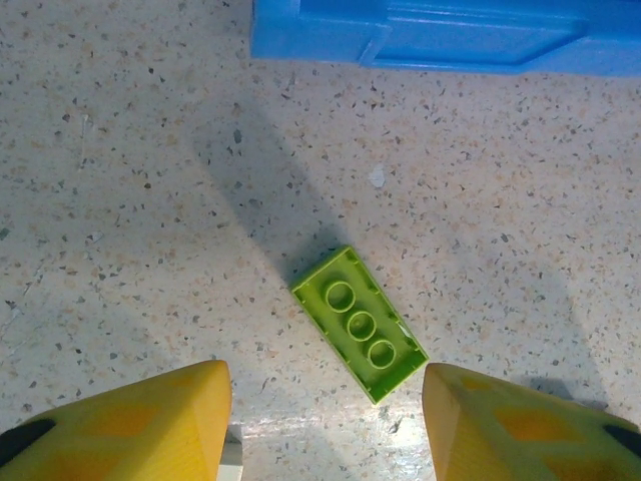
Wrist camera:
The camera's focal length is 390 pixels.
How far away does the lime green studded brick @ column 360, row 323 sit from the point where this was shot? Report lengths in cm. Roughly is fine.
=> about 17 cm
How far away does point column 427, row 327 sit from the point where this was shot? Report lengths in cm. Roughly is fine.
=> about 19 cm
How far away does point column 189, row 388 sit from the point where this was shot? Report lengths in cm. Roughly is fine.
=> about 7 cm
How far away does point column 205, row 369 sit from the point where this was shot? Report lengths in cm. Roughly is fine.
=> about 8 cm
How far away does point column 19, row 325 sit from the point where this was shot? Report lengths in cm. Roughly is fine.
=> about 15 cm
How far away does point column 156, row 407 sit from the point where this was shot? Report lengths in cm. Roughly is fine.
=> about 7 cm
